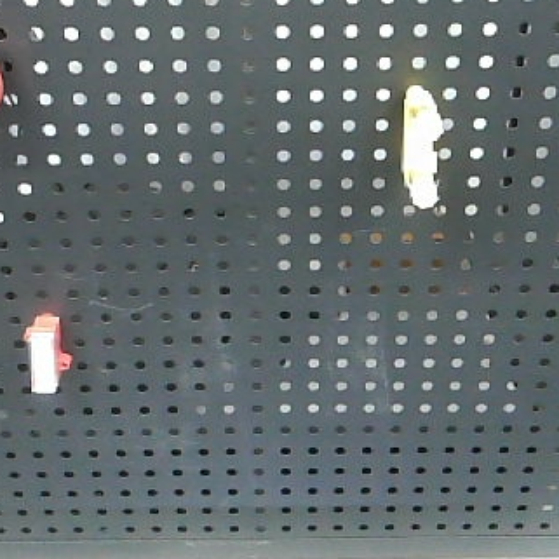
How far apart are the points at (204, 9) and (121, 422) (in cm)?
24.6
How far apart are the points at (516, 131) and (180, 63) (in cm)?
16.3
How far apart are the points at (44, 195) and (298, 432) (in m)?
0.200
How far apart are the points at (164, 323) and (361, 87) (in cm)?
16.7
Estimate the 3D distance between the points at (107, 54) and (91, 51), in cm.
0.7
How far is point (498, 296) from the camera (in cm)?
45.4
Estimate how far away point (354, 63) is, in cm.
39.6
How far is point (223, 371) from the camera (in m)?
0.475
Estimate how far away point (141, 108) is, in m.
0.404
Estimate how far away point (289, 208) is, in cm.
43.2
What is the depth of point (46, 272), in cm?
44.2
